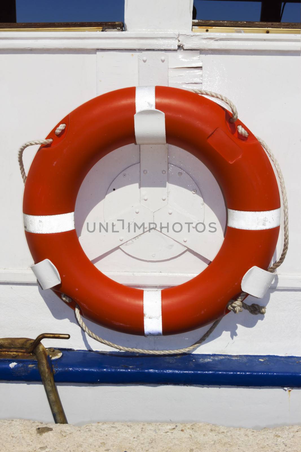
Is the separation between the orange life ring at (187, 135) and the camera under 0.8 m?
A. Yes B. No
B.
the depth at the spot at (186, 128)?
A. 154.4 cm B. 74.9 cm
A.
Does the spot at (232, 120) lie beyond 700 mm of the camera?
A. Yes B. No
A.
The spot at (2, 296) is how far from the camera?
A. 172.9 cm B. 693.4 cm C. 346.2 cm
A.
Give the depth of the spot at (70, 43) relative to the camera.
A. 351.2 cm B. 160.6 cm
B.
